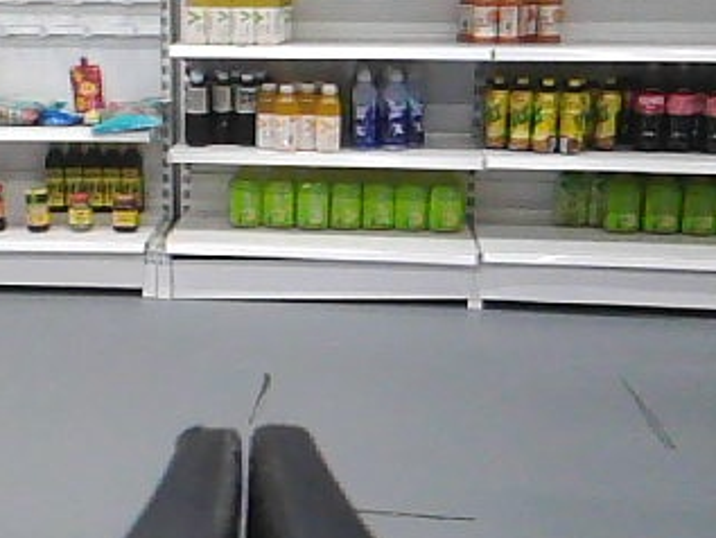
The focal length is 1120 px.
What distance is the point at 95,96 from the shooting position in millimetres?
3263

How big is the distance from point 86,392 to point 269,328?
55.0 centimetres

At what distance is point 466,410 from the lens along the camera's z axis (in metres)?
2.398

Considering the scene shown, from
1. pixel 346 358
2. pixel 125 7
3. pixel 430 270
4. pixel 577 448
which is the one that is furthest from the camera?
pixel 125 7

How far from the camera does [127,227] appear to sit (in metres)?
3.083

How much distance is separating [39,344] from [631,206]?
1.671 metres

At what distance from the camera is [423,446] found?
2247 mm

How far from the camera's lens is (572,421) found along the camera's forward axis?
2.389m

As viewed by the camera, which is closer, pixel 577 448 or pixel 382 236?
pixel 577 448

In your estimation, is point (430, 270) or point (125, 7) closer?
point (430, 270)

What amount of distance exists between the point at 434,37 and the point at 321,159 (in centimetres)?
60.4

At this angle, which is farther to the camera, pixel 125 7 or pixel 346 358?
pixel 125 7

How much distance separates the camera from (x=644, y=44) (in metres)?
3.221

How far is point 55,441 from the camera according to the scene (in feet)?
7.179

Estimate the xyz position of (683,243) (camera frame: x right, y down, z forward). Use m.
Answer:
(0.881, -0.073, 3.184)

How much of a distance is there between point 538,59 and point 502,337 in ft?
2.508

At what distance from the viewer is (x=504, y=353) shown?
2.684m

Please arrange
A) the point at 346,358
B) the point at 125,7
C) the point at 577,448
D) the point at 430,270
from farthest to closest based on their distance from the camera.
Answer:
the point at 125,7 > the point at 430,270 > the point at 346,358 > the point at 577,448

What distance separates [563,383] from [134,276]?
1.138 metres

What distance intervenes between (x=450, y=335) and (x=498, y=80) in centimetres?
78.9

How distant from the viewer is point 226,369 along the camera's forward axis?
2.555m

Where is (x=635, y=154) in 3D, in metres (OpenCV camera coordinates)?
(0.744, -0.311, 3.121)

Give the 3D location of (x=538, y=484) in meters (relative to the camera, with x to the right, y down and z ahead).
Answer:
(0.327, 0.397, 2.128)
